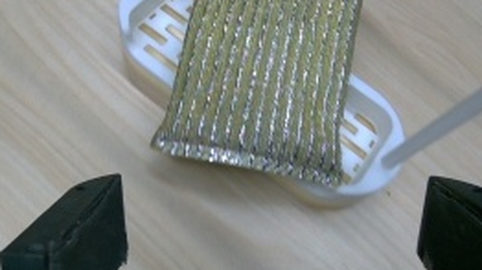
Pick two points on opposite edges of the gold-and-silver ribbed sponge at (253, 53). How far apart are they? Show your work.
True span ≈ 8.3 cm
Endpoints: (185, 40), (349, 73)
Apparent span = √((349 − 185)² + (73 − 40)²) = 167 px
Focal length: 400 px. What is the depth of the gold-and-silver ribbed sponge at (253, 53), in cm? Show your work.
Depth = focal length × true span ÷ apparent span = 400 × 8.3 ÷ 167 = 19.9 cm
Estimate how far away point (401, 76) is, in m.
0.25
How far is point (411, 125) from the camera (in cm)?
24.1
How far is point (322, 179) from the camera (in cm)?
19.1
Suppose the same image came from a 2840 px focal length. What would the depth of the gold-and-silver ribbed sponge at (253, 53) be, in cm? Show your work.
Depth = focal length × true span ÷ apparent span = 2840 × 8.3 ÷ 167 = 141.1 cm
